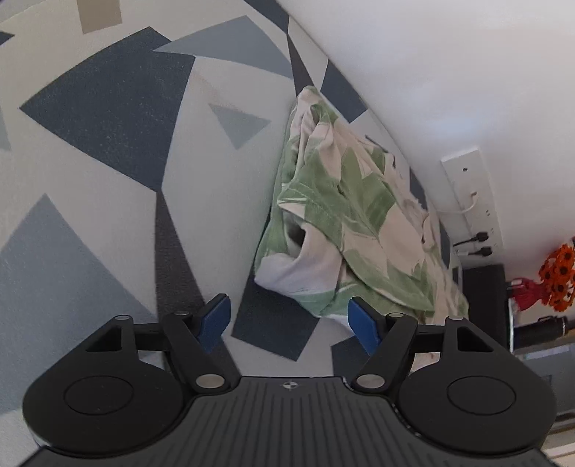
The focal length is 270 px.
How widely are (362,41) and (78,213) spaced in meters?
0.459

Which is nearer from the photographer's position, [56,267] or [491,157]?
[56,267]

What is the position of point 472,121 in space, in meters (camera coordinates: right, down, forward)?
(0.366, -0.223, 0.415)

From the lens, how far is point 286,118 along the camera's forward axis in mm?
259

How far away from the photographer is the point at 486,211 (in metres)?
0.590

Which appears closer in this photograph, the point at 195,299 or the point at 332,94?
the point at 195,299

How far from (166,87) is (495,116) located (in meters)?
0.557

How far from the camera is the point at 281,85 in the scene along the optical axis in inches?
10.54

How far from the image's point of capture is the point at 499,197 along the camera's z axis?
0.539 meters

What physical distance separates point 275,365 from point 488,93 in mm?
551

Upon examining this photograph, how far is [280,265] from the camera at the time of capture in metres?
0.170

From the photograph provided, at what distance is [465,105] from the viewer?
1.299 feet

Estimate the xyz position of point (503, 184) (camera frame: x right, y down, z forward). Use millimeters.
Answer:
(524, -122, 503)

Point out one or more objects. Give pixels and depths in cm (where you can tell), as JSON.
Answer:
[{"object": "leaf-print garment", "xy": [346, 222]}, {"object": "patterned table", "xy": [103, 149], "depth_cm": 13.1}]

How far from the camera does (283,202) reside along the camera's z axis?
18.5cm

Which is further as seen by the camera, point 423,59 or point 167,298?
point 423,59

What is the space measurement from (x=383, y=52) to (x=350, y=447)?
1.641 feet

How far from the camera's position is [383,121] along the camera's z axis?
1.588 ft
